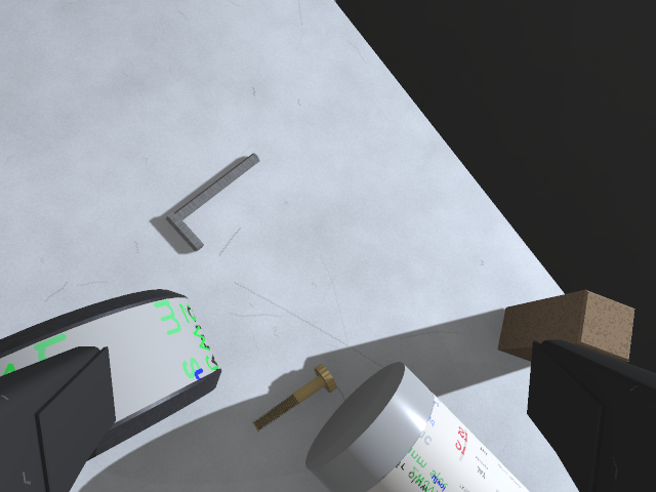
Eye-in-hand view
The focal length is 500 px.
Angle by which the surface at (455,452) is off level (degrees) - 27 degrees
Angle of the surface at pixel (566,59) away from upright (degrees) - 0 degrees
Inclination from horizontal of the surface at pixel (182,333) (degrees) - 61 degrees
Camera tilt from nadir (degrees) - 19 degrees
